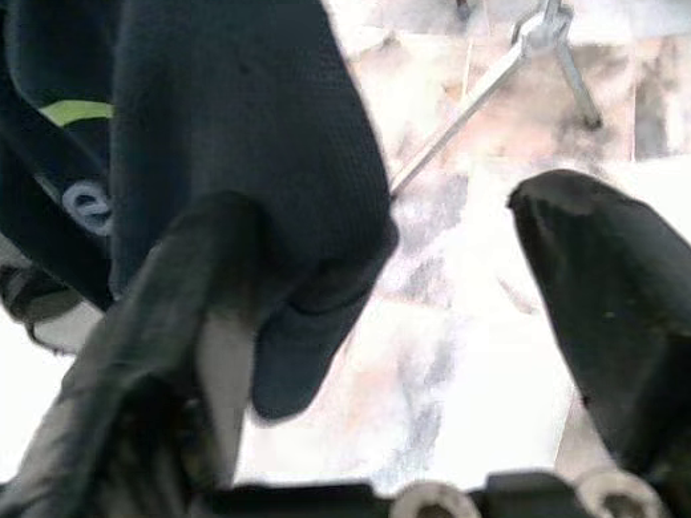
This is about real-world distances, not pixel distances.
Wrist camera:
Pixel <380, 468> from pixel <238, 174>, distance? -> My estimate is 78.0 cm.
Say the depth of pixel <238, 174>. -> Looks like 8.9 cm.
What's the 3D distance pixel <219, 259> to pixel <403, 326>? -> I get 82.0 cm.
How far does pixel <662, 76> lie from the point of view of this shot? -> 107.7 cm, roughly.
